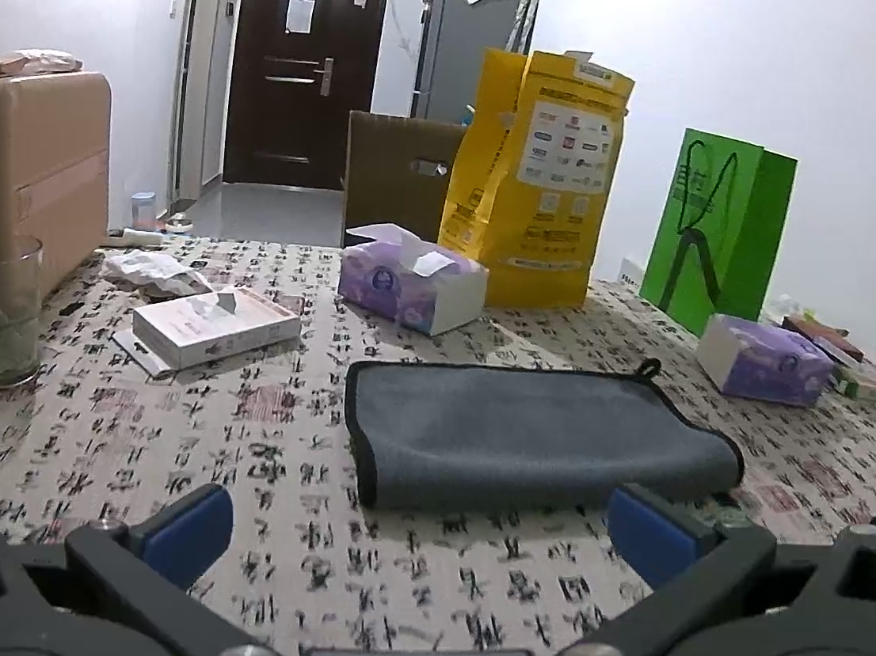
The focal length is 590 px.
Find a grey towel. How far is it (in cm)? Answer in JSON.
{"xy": [529, 430], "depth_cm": 42.5}
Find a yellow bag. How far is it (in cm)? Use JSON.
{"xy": [537, 197], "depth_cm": 62.5}
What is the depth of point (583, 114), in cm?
58.5
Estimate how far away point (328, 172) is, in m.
4.49
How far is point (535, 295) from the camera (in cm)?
70.3
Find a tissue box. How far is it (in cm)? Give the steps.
Position in the image: (414, 288)
Opposite edges: (343, 250), (482, 313)
Apparent span = √((482 - 343)² + (313 - 250)²) = 153 px
Real span ≈ 16.3 cm
Distance = focal length × real span / apparent span = 590 × 16.3 / 153 = 62.9 cm
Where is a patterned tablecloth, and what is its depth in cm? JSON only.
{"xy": [109, 419], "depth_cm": 37.6}
